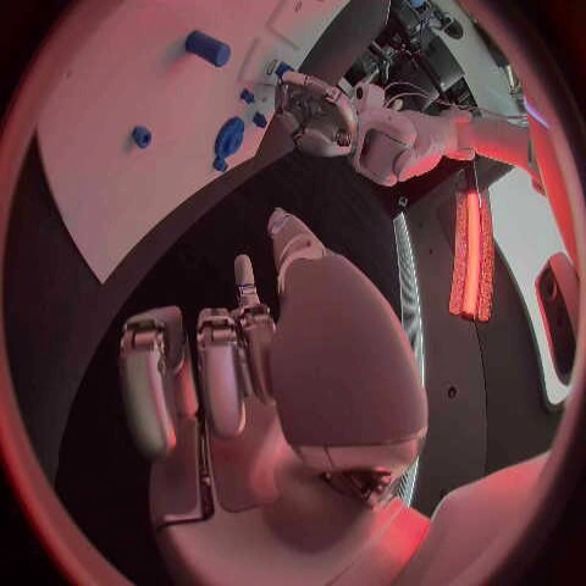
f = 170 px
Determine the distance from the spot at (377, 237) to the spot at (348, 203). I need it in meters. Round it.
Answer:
It's about 0.55m.
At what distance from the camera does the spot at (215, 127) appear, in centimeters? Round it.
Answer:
About 18cm.
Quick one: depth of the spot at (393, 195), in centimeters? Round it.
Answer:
I'd estimate 215cm.
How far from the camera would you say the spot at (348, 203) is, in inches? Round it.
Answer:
Somewhere near 61in.
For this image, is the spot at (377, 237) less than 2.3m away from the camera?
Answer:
yes
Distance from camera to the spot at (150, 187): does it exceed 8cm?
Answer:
yes
